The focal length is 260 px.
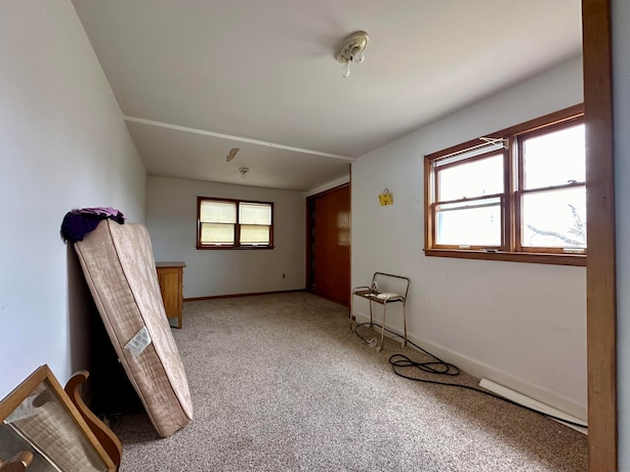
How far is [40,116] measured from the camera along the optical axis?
992mm

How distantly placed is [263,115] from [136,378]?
2.23m

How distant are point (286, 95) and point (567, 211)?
2237 millimetres

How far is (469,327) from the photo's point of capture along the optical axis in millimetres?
2282

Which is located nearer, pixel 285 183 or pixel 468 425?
pixel 468 425

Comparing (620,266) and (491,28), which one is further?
(491,28)

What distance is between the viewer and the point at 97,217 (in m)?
1.39

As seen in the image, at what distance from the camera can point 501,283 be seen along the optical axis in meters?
2.07

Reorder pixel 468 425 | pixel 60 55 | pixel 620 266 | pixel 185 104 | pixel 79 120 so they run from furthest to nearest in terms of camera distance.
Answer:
pixel 185 104, pixel 468 425, pixel 79 120, pixel 60 55, pixel 620 266

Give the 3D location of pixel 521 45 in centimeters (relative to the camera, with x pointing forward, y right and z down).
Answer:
(155, 125, -116)

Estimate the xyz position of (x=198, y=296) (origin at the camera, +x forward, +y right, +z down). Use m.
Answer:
(4.99, -2.28, 1.18)

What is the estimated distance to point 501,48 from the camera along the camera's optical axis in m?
1.57

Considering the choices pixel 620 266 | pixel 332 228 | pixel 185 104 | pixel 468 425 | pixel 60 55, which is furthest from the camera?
pixel 332 228

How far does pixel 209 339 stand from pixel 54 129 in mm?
2541

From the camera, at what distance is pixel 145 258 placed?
214cm

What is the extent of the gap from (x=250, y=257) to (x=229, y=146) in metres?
2.81

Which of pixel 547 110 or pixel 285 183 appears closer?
pixel 547 110

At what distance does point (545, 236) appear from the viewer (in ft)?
6.20

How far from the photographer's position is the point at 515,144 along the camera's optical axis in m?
2.03

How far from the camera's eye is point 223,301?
16.1 feet

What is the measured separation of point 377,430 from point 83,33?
9.40 ft

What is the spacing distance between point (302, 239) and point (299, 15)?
15.9 ft

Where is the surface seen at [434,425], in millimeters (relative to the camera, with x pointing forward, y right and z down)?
(1627, 758, 1199)
